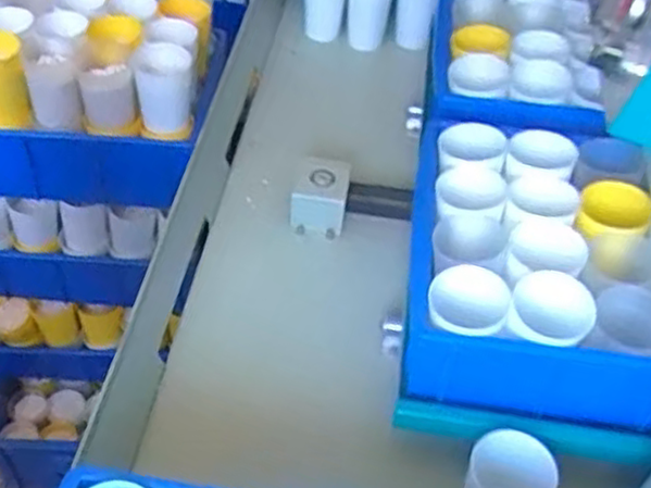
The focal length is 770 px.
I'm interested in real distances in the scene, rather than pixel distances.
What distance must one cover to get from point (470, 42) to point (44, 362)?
2.464 feet

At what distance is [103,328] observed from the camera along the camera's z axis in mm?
1081

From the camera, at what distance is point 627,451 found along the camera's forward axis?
25.06 inches

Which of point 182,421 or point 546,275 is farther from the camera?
point 182,421

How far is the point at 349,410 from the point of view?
99.9 cm

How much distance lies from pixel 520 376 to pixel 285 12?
77.9cm

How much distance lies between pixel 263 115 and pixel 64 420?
1.998 feet

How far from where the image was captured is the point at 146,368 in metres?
1.022

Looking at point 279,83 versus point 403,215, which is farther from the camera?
point 279,83

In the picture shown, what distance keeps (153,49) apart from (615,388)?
603mm

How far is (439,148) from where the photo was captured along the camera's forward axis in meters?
0.757

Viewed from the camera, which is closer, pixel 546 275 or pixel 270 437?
pixel 546 275

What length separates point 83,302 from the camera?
3.459 ft

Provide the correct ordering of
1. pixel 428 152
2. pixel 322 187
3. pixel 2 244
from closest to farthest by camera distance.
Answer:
pixel 428 152 → pixel 322 187 → pixel 2 244

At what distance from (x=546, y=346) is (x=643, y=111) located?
0.190 meters

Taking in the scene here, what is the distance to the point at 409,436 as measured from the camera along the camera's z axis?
3.110ft

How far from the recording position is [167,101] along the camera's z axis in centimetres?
86.5

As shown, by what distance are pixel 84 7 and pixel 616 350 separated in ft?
2.411

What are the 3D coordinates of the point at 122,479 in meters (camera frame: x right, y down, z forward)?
(-0.133, 0.154, 0.489)

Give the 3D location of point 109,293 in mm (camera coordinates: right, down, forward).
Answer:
(-294, 68, 1025)

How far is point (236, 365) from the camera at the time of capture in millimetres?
1045

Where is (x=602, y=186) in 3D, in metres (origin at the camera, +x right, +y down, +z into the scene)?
(0.261, -0.054, 0.744)

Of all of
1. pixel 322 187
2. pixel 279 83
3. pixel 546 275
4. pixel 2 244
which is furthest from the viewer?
pixel 279 83
